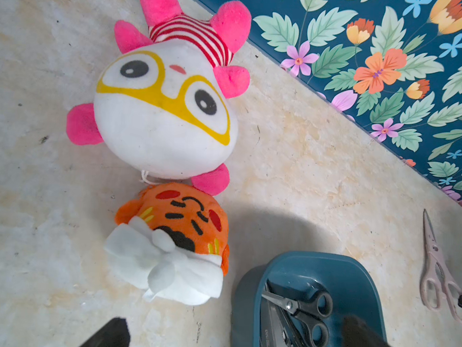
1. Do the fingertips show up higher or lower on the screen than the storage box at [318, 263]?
lower
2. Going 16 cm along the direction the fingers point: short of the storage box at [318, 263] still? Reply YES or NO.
NO
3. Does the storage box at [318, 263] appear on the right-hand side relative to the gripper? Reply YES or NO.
YES
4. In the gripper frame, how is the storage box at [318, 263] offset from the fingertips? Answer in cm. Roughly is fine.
9 right / 8 down / 13 forward
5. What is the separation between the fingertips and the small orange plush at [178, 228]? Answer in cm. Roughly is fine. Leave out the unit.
10
